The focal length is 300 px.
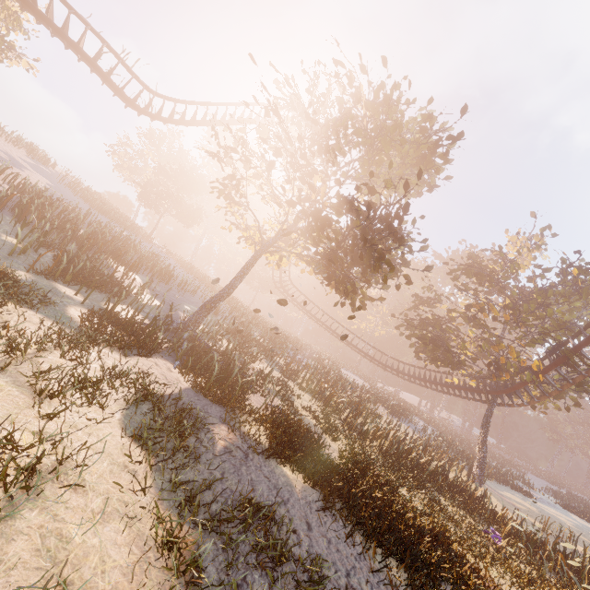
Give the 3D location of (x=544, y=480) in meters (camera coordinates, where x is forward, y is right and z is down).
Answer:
(56.12, 47.44, 35.34)

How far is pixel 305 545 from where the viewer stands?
5262 mm

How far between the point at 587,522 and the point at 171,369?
146 feet

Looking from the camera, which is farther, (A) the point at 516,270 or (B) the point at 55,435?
(A) the point at 516,270

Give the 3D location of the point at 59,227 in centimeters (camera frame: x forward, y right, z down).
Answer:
(1484, -1185, -341)

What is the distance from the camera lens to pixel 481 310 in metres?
20.3

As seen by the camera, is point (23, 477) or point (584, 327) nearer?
point (23, 477)

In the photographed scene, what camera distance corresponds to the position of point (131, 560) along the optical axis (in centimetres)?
337

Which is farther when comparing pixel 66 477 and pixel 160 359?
pixel 160 359

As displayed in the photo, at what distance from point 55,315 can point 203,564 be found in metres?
6.74

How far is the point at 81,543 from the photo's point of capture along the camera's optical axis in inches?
127

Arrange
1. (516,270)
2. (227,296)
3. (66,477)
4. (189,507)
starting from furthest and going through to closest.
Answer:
(516,270) → (227,296) → (189,507) → (66,477)

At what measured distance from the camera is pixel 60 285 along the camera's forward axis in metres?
9.95

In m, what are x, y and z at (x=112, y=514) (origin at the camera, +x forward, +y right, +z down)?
(3.76, -2.32, 2.80)

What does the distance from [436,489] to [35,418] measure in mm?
16099

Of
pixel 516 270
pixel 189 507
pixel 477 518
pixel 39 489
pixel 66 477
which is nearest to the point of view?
pixel 39 489

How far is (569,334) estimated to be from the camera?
20.8m

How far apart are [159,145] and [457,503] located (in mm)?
57383

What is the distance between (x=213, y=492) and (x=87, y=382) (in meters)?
3.39

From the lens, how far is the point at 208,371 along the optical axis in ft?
33.7

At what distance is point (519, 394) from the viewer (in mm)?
21469

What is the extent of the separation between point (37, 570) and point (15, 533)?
1.54ft

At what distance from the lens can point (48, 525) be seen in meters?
3.22
